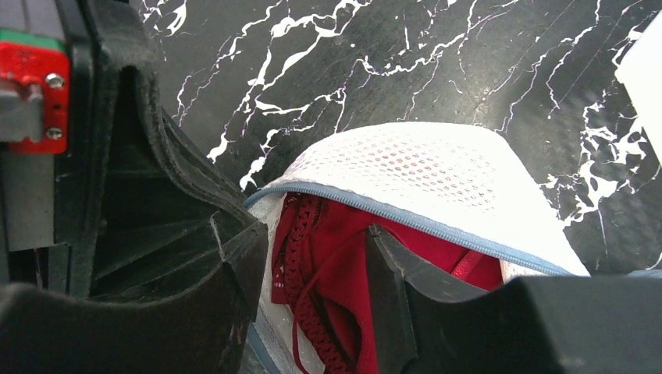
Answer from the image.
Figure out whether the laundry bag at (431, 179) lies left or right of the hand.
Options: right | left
right
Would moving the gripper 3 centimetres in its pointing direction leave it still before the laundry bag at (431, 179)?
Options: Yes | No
No
